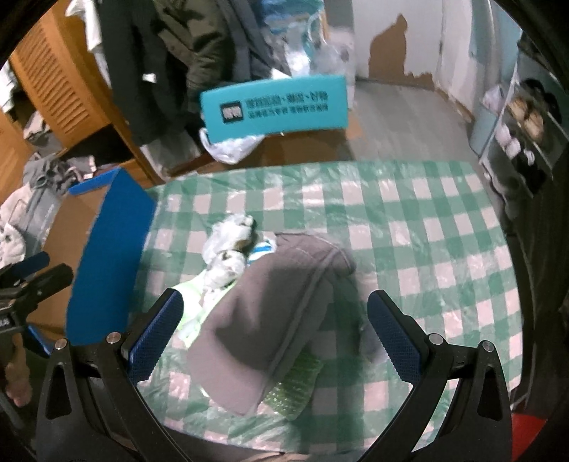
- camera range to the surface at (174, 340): 24 cm
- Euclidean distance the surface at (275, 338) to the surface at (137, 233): 27 cm
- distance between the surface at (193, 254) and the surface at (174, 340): 13 cm
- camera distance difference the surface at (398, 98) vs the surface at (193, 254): 76 cm
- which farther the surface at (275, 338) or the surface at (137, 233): the surface at (137, 233)
